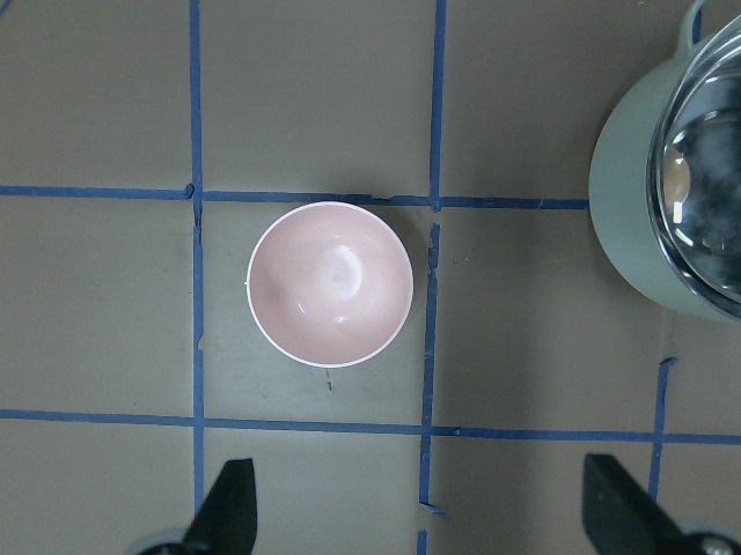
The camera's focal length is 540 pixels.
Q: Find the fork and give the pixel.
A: The camera can't see the fork from here.
